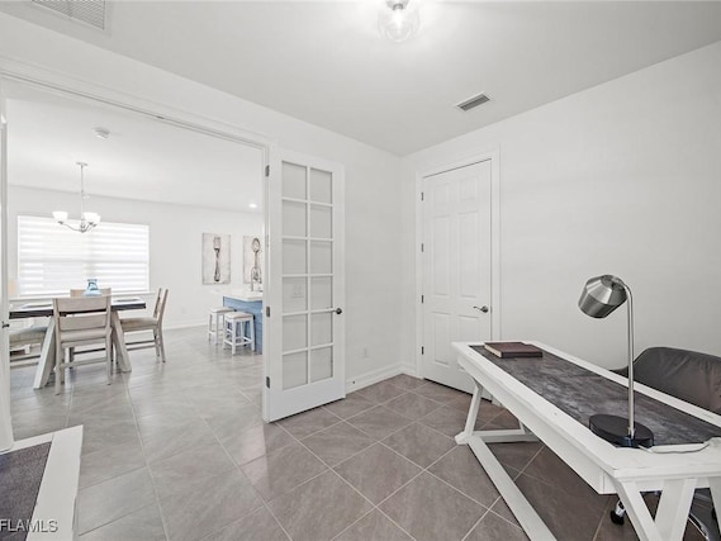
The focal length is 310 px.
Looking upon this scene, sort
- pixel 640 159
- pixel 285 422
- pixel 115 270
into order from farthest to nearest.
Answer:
pixel 115 270, pixel 285 422, pixel 640 159

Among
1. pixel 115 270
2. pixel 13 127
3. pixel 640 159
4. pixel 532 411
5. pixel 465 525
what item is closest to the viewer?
pixel 532 411

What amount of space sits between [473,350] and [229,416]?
6.97 feet

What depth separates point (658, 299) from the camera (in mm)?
1926

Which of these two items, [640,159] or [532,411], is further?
[640,159]

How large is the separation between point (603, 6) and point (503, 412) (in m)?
2.82

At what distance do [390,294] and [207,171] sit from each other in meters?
3.16

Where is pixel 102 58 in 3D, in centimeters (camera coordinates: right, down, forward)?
(-155, -127, 193)

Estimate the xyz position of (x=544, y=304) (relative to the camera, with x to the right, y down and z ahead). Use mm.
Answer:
(1538, 284, 2490)

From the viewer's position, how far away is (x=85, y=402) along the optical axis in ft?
9.96

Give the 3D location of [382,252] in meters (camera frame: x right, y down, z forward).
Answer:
(0.26, -0.20, 3.49)

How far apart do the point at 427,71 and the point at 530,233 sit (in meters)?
1.52

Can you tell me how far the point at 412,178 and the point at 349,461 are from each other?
289cm

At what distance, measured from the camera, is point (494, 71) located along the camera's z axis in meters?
2.06

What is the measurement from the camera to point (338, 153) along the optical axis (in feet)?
10.2

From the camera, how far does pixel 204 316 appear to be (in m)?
7.05

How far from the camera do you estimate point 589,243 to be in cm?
224

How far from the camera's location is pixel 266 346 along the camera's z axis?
2595 mm

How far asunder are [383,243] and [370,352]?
1.22 metres

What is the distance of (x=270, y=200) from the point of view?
8.52 feet

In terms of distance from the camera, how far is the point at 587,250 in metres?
2.25

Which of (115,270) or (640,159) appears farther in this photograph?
(115,270)

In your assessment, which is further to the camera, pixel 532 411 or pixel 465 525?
pixel 465 525
